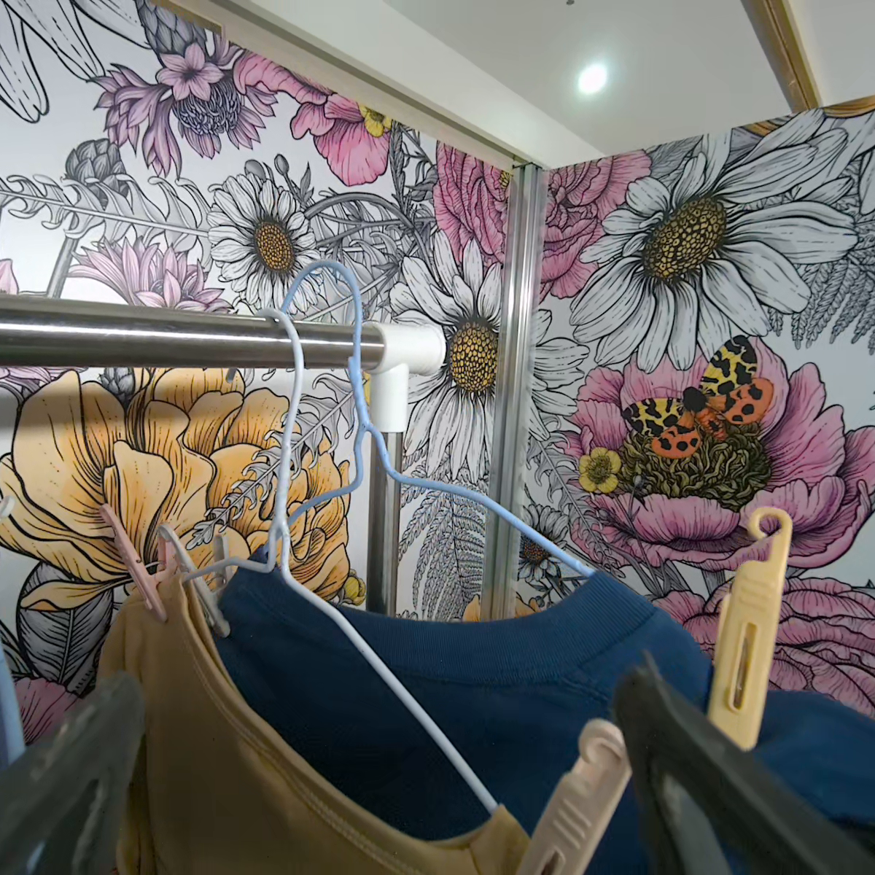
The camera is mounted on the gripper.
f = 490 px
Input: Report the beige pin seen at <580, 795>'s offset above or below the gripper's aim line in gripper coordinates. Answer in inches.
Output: down: 1.8
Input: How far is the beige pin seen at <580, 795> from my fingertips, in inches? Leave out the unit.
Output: 2.6
